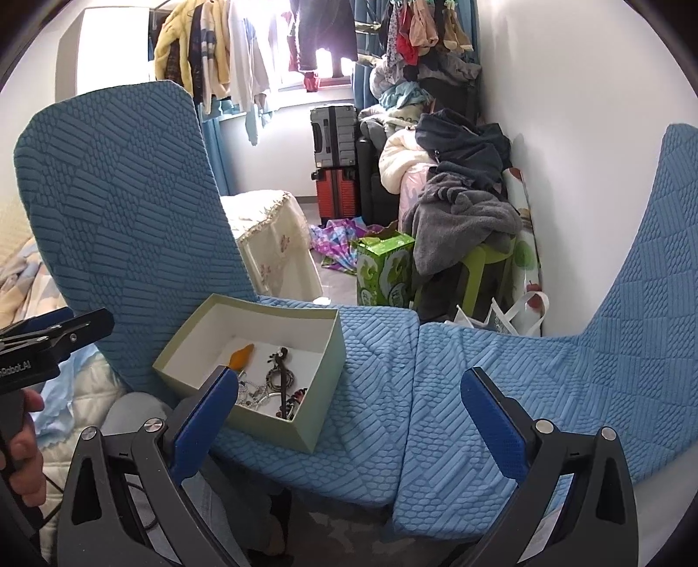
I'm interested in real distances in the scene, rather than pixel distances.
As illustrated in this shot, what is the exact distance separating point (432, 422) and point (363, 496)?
0.140 m

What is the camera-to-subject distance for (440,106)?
110.1 cm

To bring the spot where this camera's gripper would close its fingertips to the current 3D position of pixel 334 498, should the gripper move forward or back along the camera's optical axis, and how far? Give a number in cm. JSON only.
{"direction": "forward", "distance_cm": 13.2}

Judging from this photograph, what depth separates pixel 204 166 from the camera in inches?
15.70

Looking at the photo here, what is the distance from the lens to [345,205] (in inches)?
64.24

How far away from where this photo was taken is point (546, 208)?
2.162 ft

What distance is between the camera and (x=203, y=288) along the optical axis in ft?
1.408

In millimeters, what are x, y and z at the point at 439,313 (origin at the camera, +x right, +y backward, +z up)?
(374, -1021, -91)

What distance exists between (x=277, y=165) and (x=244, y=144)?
0.385m

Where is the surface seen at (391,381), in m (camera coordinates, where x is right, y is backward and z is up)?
(0.071, -0.392, -0.139)

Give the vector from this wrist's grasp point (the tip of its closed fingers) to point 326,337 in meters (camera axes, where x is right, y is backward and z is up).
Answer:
(-0.031, -0.281, -0.036)

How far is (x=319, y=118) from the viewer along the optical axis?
1.311m

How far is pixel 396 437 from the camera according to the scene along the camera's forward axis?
31.6 centimetres

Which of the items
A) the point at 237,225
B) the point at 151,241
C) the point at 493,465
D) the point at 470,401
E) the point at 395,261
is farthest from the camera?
the point at 395,261

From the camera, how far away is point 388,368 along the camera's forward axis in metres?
0.404

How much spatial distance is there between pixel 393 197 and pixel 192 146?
119.7 cm

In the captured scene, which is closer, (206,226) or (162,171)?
(162,171)

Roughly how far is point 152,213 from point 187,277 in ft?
0.413

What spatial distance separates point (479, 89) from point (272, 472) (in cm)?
179.8

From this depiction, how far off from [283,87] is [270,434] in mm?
2298

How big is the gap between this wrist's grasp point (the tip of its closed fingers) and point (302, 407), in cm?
16.6

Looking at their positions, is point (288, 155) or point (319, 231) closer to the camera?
point (319, 231)

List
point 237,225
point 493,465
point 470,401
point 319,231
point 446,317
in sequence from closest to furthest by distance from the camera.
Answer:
1. point 470,401
2. point 493,465
3. point 237,225
4. point 446,317
5. point 319,231

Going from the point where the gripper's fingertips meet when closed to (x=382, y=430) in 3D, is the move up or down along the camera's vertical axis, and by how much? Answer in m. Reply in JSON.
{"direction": "down", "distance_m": 0.153}

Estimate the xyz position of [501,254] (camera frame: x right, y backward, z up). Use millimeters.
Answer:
(447, -671, 106)

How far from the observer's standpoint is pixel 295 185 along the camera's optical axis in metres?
2.251

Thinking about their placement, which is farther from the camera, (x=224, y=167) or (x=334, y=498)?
(x=224, y=167)
